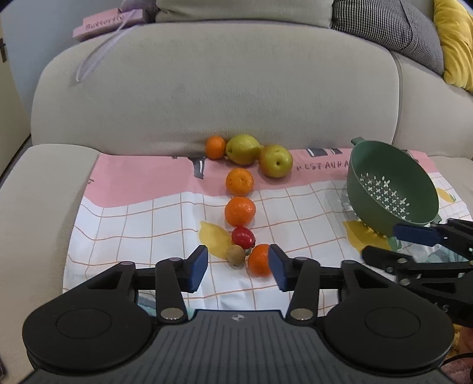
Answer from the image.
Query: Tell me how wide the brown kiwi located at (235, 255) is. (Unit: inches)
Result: 0.9 in.
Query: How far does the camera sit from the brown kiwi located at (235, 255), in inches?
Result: 10.7 in.
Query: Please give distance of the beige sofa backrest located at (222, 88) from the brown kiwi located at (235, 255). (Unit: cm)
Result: 30.1 cm.
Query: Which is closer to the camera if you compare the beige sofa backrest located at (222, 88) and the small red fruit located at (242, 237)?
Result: The small red fruit.
